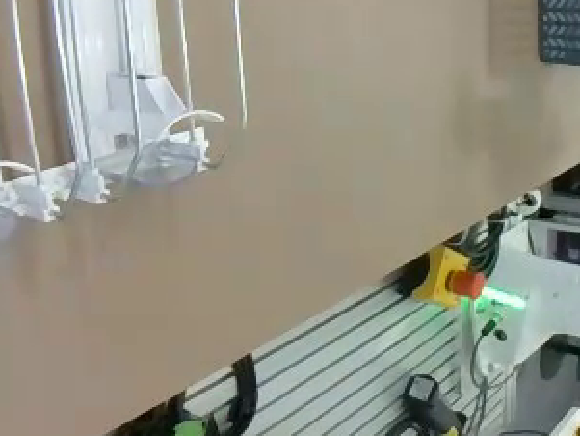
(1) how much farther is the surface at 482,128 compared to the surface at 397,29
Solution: ~143 mm
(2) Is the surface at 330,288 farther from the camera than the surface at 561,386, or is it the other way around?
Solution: the surface at 561,386
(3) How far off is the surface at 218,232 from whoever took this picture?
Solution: ~493 mm
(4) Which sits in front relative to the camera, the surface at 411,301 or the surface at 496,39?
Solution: the surface at 496,39
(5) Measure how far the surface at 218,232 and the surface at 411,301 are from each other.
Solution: ~529 mm
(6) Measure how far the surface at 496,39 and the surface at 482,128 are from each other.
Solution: ~106 mm
